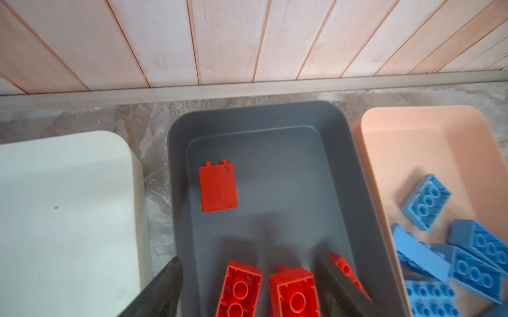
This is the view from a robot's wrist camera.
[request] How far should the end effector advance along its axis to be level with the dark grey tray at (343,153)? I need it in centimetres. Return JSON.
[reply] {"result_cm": 12.0}
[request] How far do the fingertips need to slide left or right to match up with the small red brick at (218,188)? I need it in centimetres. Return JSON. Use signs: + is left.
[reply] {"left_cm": 2.6}
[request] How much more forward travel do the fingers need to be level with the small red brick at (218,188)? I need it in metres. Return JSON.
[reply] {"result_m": 0.074}
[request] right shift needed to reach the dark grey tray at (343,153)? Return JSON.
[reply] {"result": true}
